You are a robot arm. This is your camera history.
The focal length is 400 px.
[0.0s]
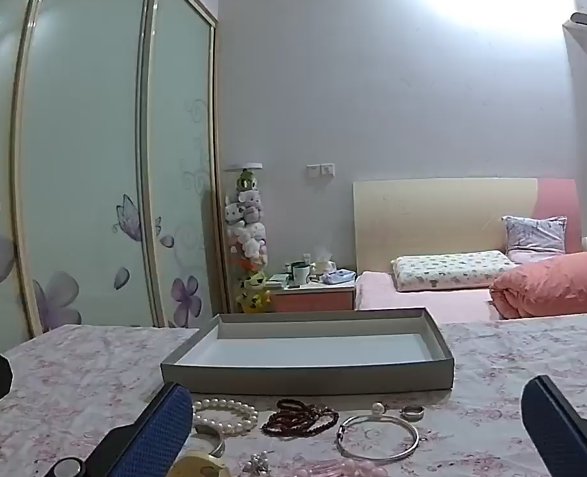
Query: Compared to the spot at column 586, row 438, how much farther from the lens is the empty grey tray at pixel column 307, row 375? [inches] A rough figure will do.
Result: 13
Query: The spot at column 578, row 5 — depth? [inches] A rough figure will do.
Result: 73
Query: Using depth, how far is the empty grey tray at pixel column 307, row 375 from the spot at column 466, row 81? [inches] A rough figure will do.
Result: 96
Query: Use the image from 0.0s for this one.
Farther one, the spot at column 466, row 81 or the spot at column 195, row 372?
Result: spot at column 466, row 81
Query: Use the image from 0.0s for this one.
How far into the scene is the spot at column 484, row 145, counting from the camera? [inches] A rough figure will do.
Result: 88
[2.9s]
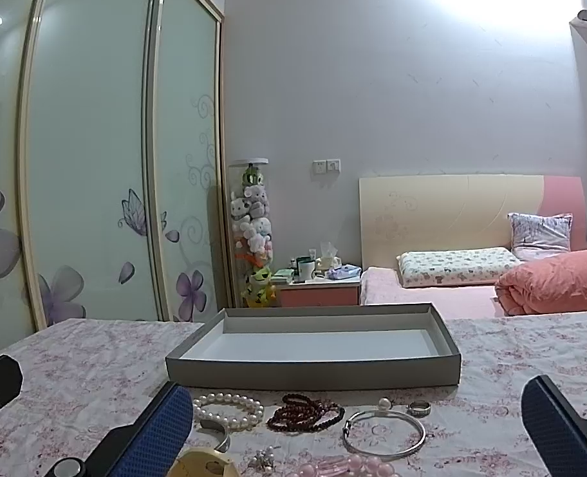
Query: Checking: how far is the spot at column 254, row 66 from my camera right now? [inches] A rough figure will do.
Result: 98
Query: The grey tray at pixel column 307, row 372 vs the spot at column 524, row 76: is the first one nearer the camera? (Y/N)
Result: Y.
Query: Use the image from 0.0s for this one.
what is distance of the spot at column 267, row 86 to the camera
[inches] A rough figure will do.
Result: 98
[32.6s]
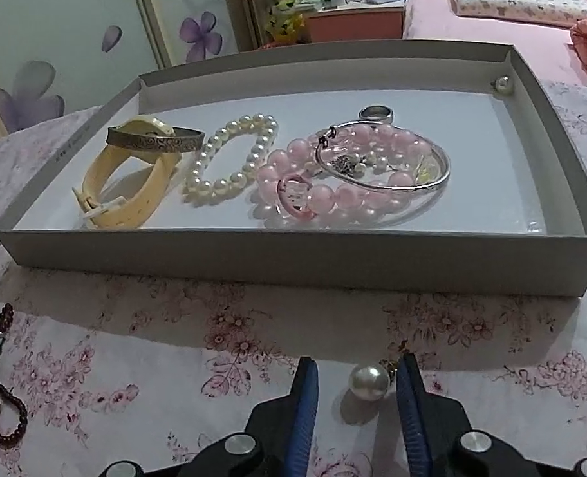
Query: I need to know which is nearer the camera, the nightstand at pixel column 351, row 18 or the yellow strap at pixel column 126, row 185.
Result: yellow strap
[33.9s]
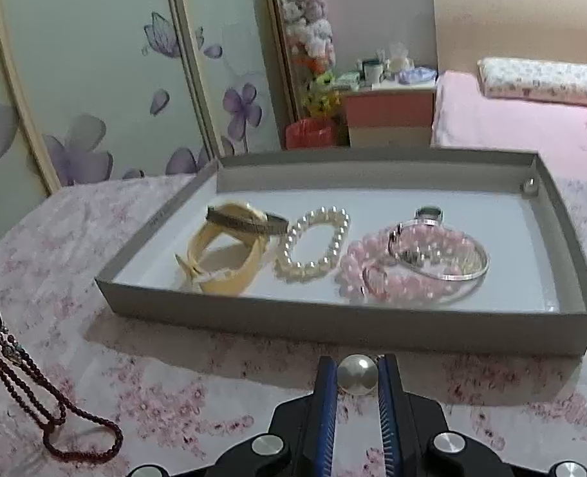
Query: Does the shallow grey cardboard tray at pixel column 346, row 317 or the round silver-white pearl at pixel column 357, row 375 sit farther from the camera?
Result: shallow grey cardboard tray
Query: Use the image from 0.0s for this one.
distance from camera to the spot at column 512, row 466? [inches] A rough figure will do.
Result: 9
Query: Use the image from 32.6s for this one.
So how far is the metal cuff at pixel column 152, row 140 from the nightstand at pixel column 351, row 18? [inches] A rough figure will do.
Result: 67
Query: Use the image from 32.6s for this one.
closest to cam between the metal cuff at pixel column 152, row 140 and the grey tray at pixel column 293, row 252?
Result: grey tray
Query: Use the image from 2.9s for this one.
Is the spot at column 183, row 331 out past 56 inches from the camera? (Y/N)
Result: N.
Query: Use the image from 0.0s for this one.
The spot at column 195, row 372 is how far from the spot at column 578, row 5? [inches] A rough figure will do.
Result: 120
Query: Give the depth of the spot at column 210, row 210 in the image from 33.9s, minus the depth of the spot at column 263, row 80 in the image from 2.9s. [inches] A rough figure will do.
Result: -86
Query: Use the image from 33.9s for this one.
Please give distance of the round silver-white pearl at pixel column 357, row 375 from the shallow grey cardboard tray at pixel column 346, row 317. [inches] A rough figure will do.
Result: 3
